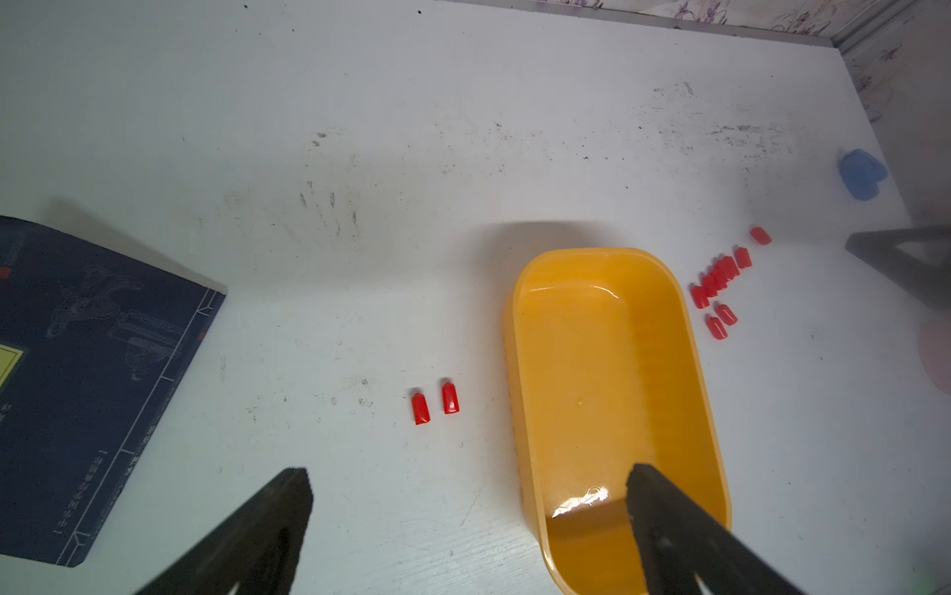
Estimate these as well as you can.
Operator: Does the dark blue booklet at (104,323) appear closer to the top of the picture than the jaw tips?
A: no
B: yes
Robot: B
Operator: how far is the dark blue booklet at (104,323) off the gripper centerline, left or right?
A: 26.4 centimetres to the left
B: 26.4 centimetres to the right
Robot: A
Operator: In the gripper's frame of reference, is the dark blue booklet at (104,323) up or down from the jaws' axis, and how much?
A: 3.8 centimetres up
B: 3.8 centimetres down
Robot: B
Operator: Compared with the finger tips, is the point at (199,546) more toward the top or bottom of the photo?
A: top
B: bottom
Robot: B
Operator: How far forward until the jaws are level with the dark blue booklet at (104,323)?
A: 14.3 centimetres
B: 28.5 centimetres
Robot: A
